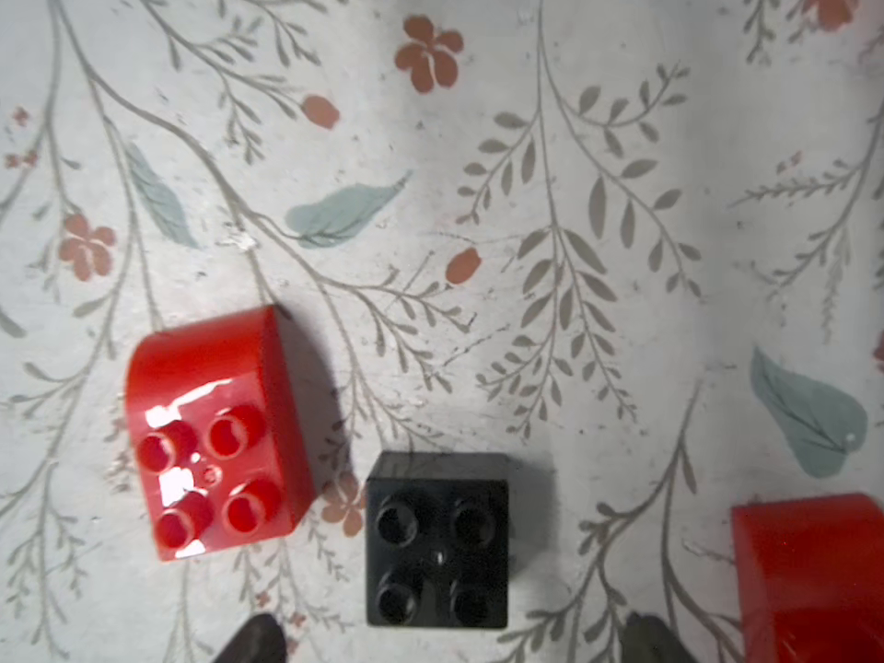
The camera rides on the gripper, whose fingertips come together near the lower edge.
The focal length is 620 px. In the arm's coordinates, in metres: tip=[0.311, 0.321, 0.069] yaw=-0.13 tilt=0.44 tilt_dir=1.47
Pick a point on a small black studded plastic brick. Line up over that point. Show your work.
Small black studded plastic brick: at (436, 539)
Going straight down, the gripper lands at: (465, 546)
Error right in the image ≈ -0.006 m
Error up in the image ≈ 0.001 m
Image right, in the arm's axes = (cos(yaw), sin(yaw)) = (cos(-0.13), sin(-0.13)) = (0.992, -0.130)
Image up, in the arm's axes = (-sin(yaw), cos(yaw)) = (0.130, 0.992)
Move = error right × image right + error up × image up = -0.006 × (0.992, -0.130) + 0.001 × (0.130, 0.992) = (-0.006, 0.002) m
New position = tip + move = (0.311, 0.321) + (-0.006, 0.002) = (0.305, 0.323) m
Length of the move = √((-0.006)² + 0.002²) = 0.006 m
Lined up before moving (within 0.02 m)? 0.006 < 0.02, so yes
